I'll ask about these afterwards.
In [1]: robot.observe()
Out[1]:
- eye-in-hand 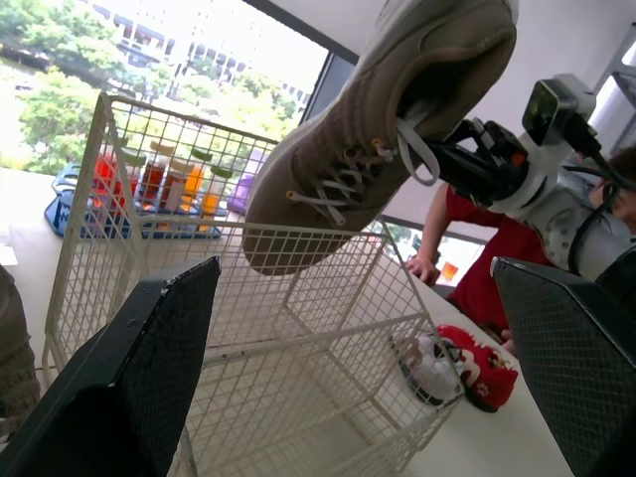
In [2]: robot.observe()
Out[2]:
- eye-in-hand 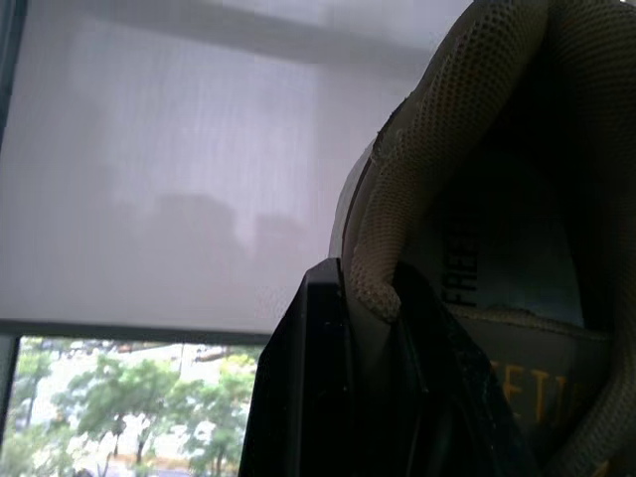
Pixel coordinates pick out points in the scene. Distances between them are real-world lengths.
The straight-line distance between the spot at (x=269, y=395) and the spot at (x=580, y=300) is 9.3 centimetres.
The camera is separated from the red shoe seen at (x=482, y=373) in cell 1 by 52.3 centimetres.
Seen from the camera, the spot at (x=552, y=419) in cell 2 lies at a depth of 8.5 centimetres.
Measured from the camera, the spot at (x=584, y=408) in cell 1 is 6.8 centimetres away.
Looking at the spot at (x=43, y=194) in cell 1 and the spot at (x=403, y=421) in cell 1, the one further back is the spot at (x=43, y=194) in cell 1.
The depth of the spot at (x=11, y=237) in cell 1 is 42.5 centimetres.
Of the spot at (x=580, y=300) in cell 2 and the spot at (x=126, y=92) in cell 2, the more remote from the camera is the spot at (x=126, y=92) in cell 2.
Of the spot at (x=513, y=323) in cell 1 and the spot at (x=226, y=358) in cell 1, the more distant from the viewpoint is the spot at (x=226, y=358) in cell 1.
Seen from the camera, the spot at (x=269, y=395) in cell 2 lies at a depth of 6.3 centimetres.
